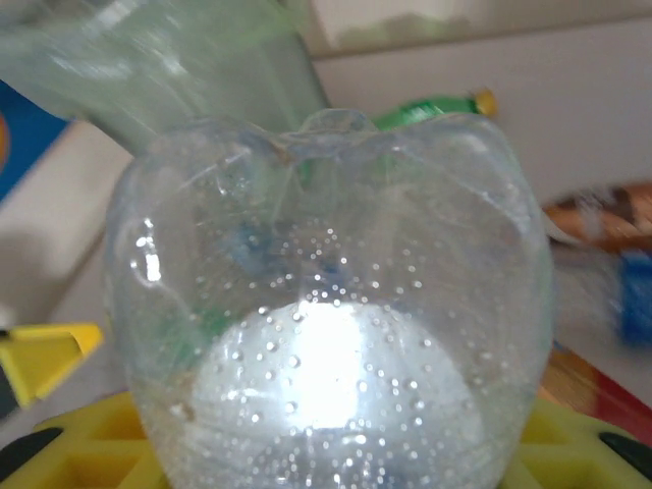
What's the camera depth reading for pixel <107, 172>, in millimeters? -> 702 millimeters
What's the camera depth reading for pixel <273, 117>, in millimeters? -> 382 millimeters
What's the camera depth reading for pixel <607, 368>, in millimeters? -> 280 millimeters
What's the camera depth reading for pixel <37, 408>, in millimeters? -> 507 millimeters
